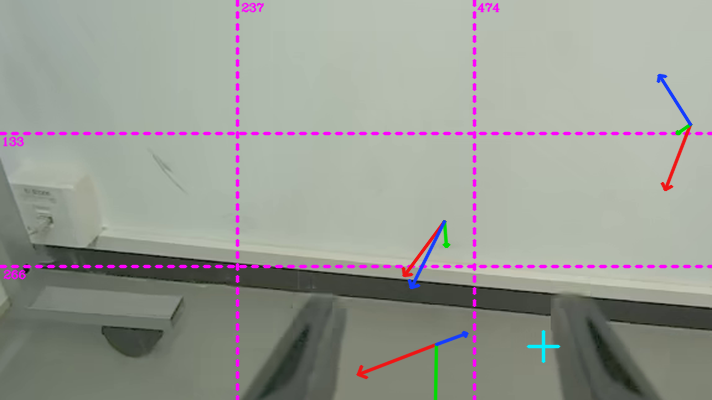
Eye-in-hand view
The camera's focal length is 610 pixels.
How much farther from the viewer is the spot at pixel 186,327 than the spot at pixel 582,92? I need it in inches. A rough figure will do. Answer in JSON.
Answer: {"estimate_in": 5}
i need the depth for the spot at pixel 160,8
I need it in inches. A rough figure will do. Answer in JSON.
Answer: {"estimate_in": 28}
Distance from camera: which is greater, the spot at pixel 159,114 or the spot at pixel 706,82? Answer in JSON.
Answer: {"estimate": "spot at pixel 159,114"}
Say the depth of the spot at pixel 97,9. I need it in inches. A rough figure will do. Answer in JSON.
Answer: {"estimate_in": 28}
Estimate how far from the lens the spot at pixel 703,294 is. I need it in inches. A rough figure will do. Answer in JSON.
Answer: {"estimate_in": 30}
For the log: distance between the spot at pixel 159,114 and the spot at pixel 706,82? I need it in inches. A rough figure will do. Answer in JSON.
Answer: {"estimate_in": 25}
